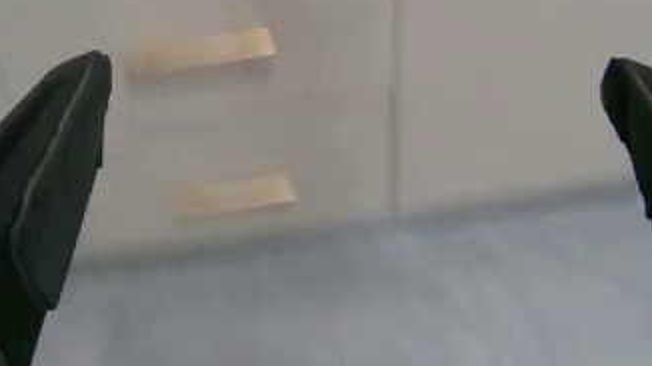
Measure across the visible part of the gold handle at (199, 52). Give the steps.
Actual size ≈ 14.9 cm
Opposite edges: (128, 61), (273, 43)
Apparent size = sqrt((273 - 128)^2 + (61 - 43)^2) = 146 px
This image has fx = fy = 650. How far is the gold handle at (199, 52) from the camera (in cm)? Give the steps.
Depth = focal length * actual size / apparent size = 650 * 14.9 / 146 = 66.3 cm
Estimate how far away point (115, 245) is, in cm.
88.8
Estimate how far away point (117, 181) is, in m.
0.79
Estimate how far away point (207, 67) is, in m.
0.68
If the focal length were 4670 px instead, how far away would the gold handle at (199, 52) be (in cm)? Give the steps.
Depth = focal length * actual size / apparent size = 4670 * 14.9 / 146 = 476.6 cm
